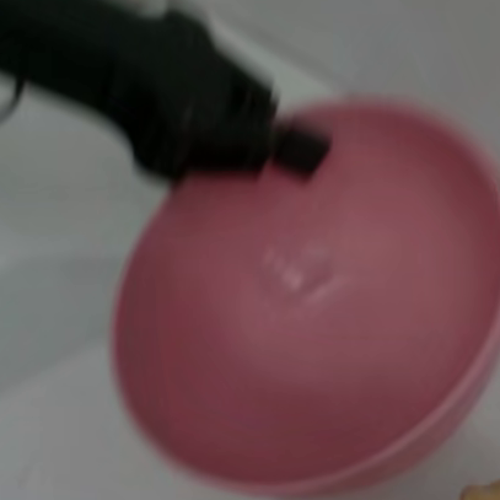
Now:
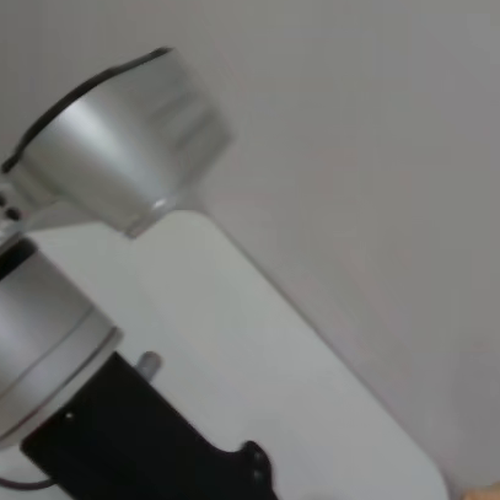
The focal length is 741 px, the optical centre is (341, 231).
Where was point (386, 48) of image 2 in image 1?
out of view
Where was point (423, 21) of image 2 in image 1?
out of view
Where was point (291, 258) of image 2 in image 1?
[274, 22]
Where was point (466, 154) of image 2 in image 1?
out of view
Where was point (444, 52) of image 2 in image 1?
out of view
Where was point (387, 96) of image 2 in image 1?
out of view
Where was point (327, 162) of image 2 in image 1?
out of view
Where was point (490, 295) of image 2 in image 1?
out of view
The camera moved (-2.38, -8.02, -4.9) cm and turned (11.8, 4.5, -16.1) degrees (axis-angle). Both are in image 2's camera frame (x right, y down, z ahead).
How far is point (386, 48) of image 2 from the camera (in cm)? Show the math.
Match in image 1: out of view, so can't triangulate
Estimated depth ~ 49.8 cm
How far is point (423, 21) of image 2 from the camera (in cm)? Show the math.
Match in image 1: out of view, so can't triangulate
Estimated depth ~ 46.7 cm
